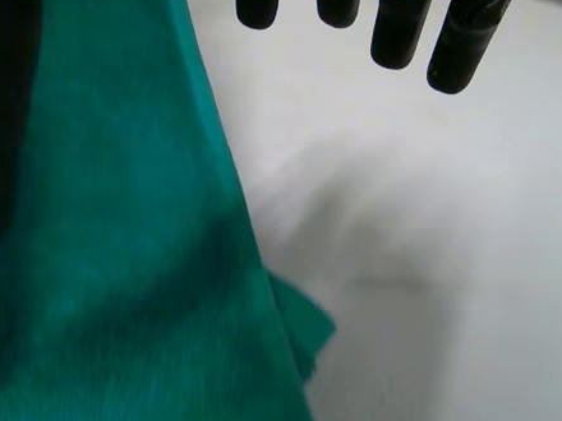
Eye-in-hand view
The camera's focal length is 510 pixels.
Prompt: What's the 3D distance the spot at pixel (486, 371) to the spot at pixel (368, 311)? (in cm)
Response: 4.7

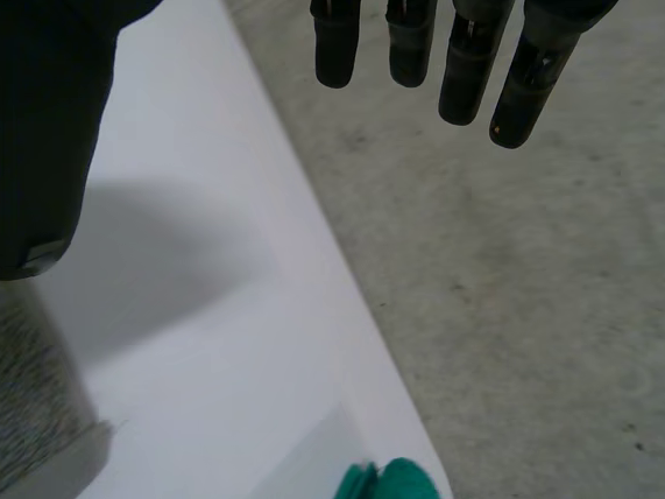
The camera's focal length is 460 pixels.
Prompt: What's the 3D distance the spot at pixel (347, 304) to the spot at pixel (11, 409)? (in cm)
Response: 36.9

